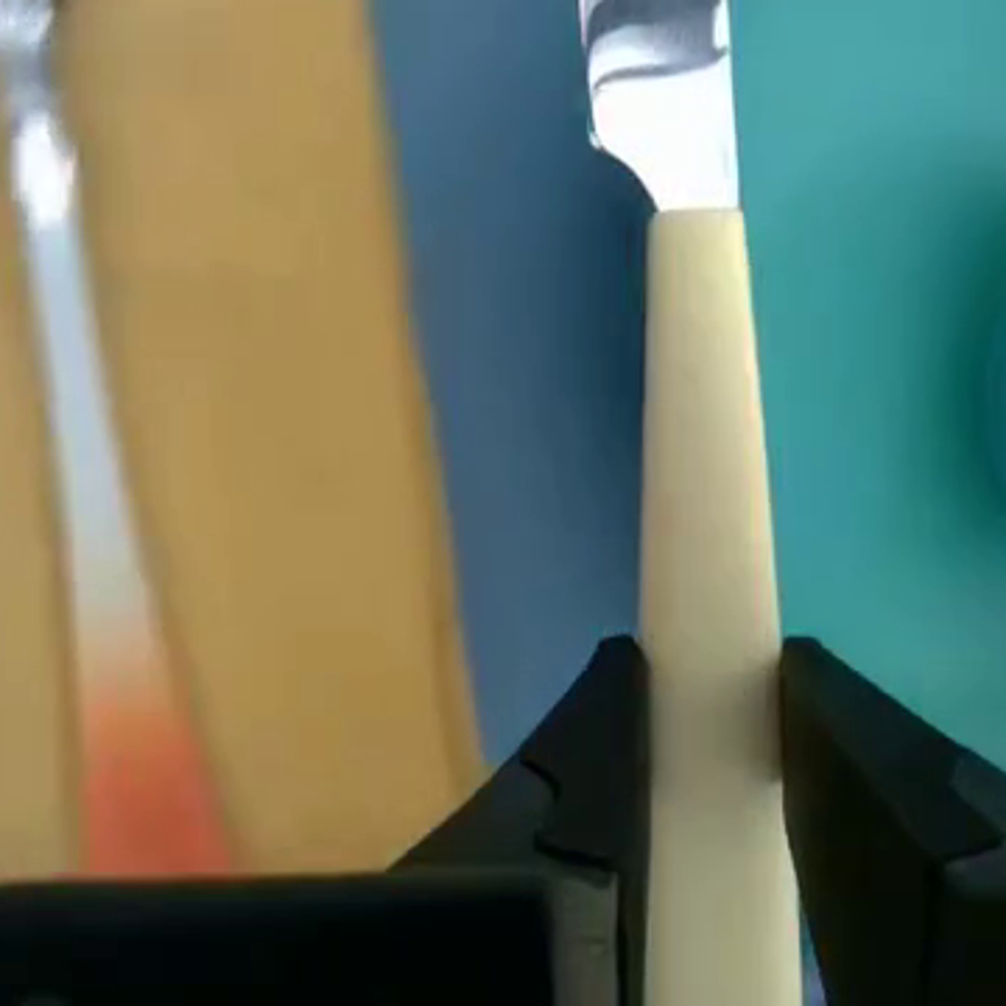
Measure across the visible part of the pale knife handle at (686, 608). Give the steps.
Real size ≈ 1.5 cm
Opposite edges: (640, 609), (774, 607)
Size in pixels = sqrt((774 - 640)^2 + (609 - 607)^2) = 134 px
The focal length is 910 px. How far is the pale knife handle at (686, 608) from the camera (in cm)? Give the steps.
Depth = focal length * real size / size in pixels = 910 * 1.5 / 134 = 10.2 cm
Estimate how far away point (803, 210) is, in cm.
18.1
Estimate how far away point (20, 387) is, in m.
0.119
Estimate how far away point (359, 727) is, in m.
0.149
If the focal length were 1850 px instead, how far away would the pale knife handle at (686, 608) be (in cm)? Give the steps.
Depth = focal length * real size / size in pixels = 1850 * 1.5 / 134 = 20.7 cm
